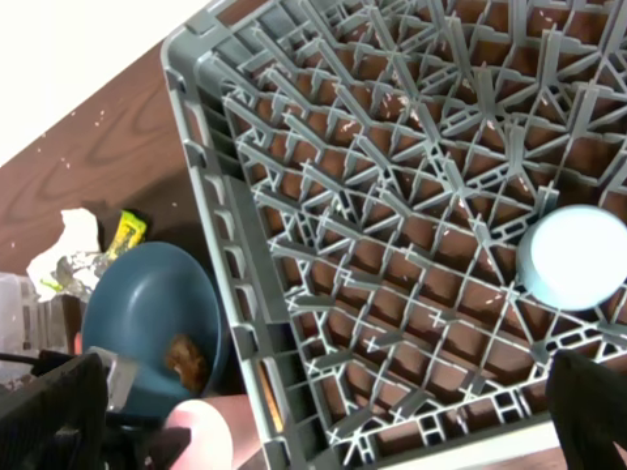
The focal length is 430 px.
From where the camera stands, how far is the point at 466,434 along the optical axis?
349mm

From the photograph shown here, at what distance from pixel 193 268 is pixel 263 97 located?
0.696ft

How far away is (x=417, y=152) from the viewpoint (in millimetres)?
406

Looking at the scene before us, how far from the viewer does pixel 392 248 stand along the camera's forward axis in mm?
394

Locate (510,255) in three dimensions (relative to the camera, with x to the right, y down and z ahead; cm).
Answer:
(17.0, 1.7, 35.8)

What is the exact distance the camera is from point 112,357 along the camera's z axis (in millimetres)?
348

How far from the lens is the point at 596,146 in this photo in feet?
1.122

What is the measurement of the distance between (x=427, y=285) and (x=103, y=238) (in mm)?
445

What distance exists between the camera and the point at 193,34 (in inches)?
18.15

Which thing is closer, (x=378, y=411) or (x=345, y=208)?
(x=378, y=411)

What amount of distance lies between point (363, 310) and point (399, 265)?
0.177 feet

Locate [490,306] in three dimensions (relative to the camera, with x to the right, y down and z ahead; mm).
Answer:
(153, 62, 359)

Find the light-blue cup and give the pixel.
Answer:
(578, 255)

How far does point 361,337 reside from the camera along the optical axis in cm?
40.8

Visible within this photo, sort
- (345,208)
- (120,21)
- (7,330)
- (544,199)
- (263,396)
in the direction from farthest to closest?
(120,21), (7,330), (345,208), (263,396), (544,199)

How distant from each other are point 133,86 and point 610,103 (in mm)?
591

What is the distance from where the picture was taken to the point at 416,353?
38.3cm
